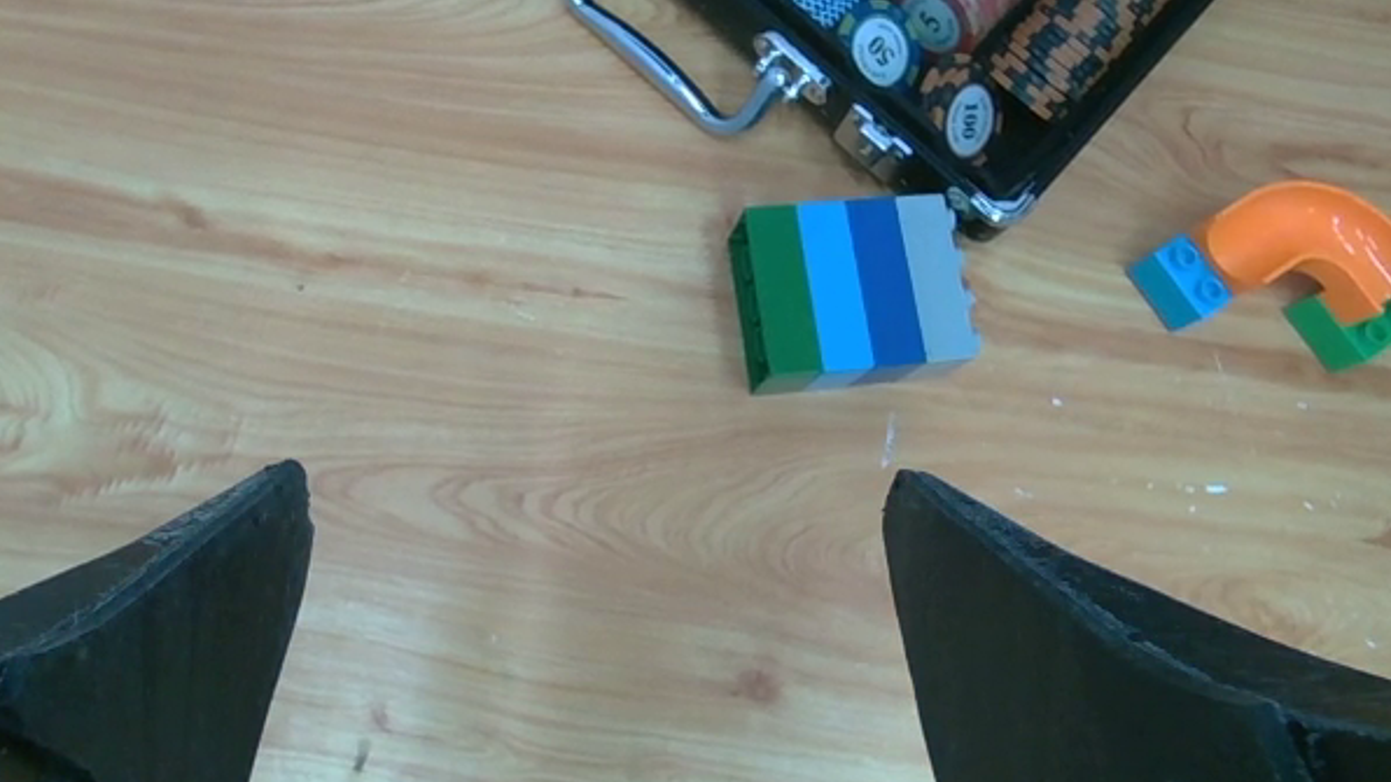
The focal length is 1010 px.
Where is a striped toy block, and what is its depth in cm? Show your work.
Pixel: (853, 295)
Edges: (737, 305), (962, 275)
Span in the image = sqrt((962 - 737)^2 + (305 - 275)^2) = 227 px
Real span ≈ 8.2 cm
Depth = focal length * real span / span in the image = 1010 * 8.2 / 227 = 36.5 cm
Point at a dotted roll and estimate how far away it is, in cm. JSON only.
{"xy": [1093, 12], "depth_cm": 39.0}
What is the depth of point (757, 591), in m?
0.36
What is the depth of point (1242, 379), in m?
0.40
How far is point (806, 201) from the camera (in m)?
0.40
